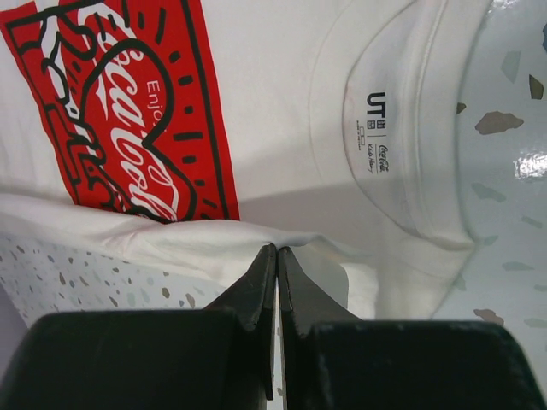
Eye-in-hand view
In terms of depth, which comes first from the camera: point [176, 38] or the collar label at [376, 132]?
=> the collar label at [376, 132]
If you measured from the camera, would point [238, 296] or point [373, 226] be closer?
=> point [238, 296]
Okay, point [173, 109] versus point [2, 92]: which one's closer to the camera?
=> point [173, 109]
Along the viewing direction, how far away is point [83, 60] in millimetres?
=> 314 mm
For this image, determine the depth of point [510, 165]. Measure in millimetres.
=> 183 mm
